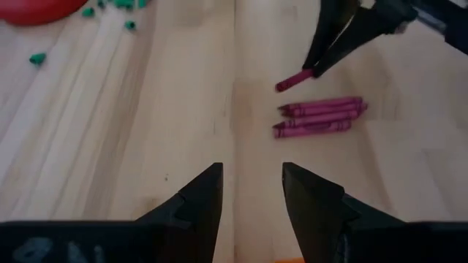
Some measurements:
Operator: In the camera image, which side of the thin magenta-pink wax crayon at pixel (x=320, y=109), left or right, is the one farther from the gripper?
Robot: Right
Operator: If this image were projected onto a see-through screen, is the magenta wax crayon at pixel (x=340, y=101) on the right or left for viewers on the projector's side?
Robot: Right
